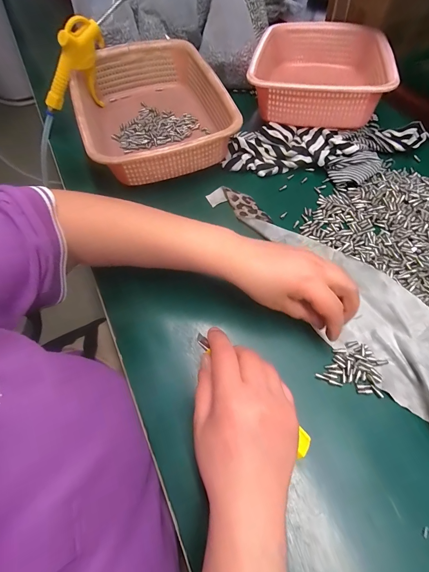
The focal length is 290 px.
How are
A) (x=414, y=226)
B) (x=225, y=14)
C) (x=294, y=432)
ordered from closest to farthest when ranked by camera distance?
(x=294, y=432) → (x=414, y=226) → (x=225, y=14)

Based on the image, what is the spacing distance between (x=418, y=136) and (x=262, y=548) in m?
0.56

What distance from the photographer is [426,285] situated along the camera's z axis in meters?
0.33

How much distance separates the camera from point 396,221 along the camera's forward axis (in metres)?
0.38

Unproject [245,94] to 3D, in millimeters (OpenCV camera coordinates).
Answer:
(64, -390, 551)

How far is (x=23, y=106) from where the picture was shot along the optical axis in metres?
2.17

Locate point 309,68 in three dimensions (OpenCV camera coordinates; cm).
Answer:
(19.8, -45.3, 55.0)

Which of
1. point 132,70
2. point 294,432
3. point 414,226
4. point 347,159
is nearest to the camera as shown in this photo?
point 294,432

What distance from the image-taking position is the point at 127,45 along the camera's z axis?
0.49 m

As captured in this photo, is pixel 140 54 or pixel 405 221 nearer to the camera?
pixel 405 221

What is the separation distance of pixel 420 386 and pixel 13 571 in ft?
1.08

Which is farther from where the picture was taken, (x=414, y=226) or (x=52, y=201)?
(x=414, y=226)

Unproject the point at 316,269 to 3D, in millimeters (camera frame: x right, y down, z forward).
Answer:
(93, -16, 254)

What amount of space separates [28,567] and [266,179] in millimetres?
443

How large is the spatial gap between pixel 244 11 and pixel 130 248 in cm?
46.7

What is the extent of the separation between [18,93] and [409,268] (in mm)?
2664

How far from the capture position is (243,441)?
20.5 cm

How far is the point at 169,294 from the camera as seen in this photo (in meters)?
0.34

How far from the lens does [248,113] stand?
58.9cm

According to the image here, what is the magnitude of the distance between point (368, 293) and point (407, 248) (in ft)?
0.30

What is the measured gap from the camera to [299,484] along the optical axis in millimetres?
263

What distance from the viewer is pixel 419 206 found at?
0.38 metres

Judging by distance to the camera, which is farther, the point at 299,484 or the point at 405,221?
the point at 405,221
